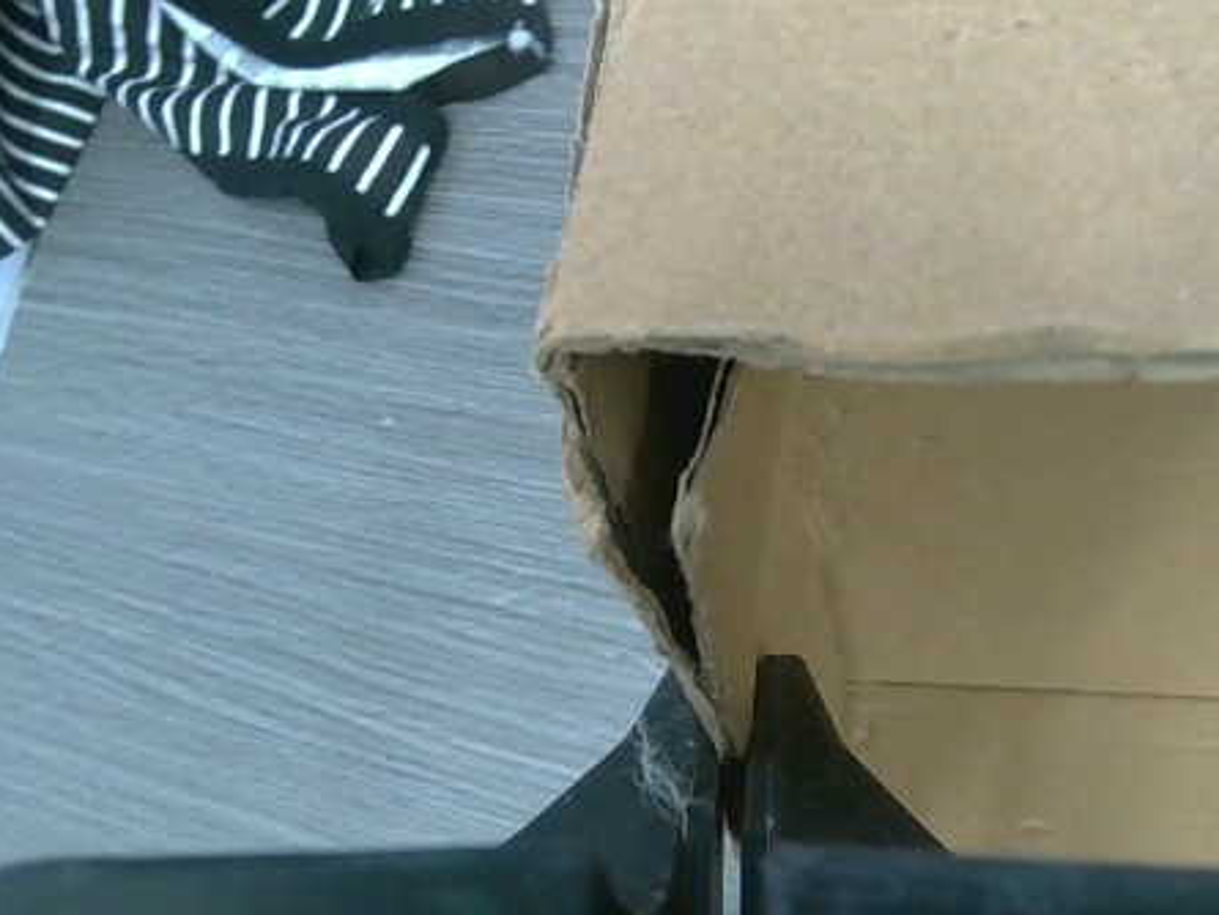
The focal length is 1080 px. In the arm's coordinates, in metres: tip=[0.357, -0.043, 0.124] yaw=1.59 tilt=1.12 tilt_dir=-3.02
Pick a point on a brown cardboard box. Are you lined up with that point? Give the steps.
Brown cardboard box: at (1080, 313)
Going straight down, the gripper lands at: (820, 723)
Gap right in the picture ≈ 0.040 m
Gap up in the picture ≈ 0.013 m
Picture right, in the arm's axes = (cos(yaw), sin(yaw)) = (cos(1.59), sin(1.59)) = (-0.019, 1.000)
Picture up, in the arm's axes = (-sin(yaw), cos(yaw)) = (-1.000, -0.019)
Move = gap right · picture right + gap up · picture up = 0.040 · (-0.019, 1.000) + 0.013 · (-1.000, -0.019) = (-0.014, 0.040) m
Target = tip + move = (0.357, -0.043) + (-0.014, 0.040) = (0.343, -0.003) m
Distance to move = √((-0.014)² + 0.040²) = 0.042 m
Lined up (within 0.02 m)? 0.042 ≥ 0.02, so no
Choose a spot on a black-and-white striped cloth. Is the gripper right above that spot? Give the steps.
Black-and-white striped cloth: at (294, 58)
Going straight down, the gripper lands at: (820, 723)
Gap right in the picture ≈ -0.148 m
Gap up in the picture ≈ 0.189 m
Picture right, in the arm's axes = (cos(yaw), sin(yaw)) = (cos(1.59), sin(1.59)) = (-0.019, 1.000)
Picture up, in the arm's axes = (-sin(yaw), cos(yaw)) = (-1.000, -0.019)
Move = gap right · picture right + gap up · picture up = -0.148 · (-0.019, 1.000) + 0.189 · (-1.000, -0.019) = (-0.186, -0.152) m
Target = tip + move = (0.357, -0.043) + (-0.186, -0.152) = (0.171, -0.195) m
Distance to move = √((-0.186)² + (-0.152)²) = 0.240 m
Lined up (within 0.02 m)? 0.240 ≥ 0.02, so no
